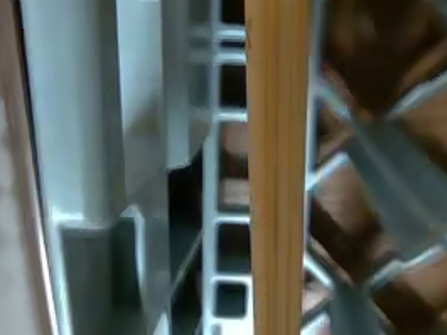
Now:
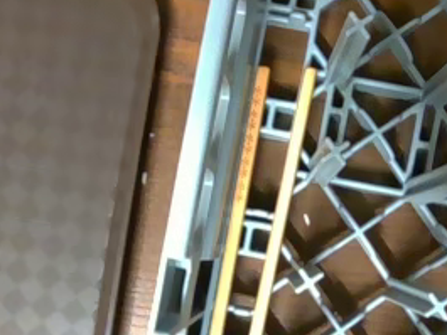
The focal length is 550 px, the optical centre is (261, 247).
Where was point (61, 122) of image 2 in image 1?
out of view
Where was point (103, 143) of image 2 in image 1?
out of view
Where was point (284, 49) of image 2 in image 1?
out of view
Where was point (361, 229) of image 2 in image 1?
out of view
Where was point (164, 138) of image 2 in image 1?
out of view
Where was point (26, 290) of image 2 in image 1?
out of view
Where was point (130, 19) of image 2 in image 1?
out of view
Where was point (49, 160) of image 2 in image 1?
out of view
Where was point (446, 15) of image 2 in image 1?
out of view
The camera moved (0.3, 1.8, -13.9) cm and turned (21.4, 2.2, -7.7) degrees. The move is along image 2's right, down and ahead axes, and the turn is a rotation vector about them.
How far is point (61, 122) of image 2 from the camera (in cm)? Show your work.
In image 1: out of view, so can't triangulate
Depth by eye: about 31.3 cm
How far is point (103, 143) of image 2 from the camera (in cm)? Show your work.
In image 1: out of view, so can't triangulate
Depth by eye: about 31.3 cm
